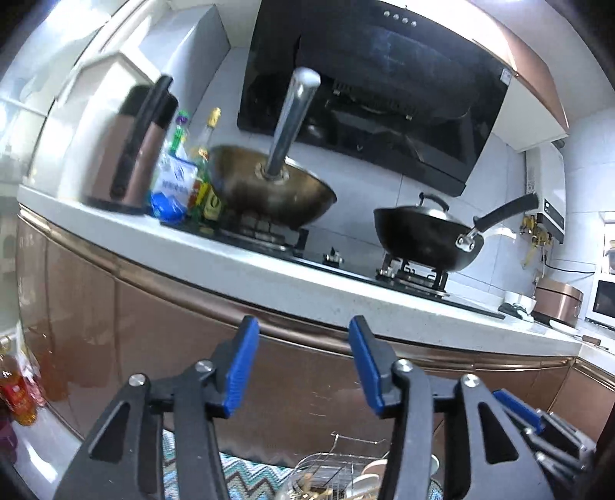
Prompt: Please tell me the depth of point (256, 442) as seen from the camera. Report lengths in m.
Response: 0.290m.

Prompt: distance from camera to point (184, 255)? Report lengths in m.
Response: 0.253m.

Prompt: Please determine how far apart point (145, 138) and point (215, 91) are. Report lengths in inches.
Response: 28.3in.

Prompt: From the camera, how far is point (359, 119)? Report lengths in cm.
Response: 68.0cm.

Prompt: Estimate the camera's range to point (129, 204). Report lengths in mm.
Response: 338mm.

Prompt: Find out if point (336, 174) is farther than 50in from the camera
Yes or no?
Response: No.

